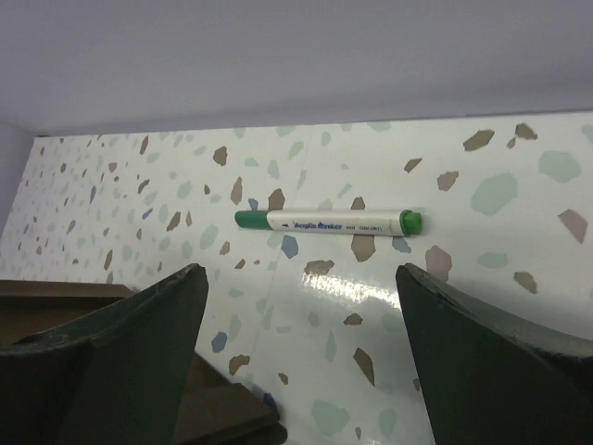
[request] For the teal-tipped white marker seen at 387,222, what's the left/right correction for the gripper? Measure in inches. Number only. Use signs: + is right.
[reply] 1.7
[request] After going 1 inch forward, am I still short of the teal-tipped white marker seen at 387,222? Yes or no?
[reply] yes
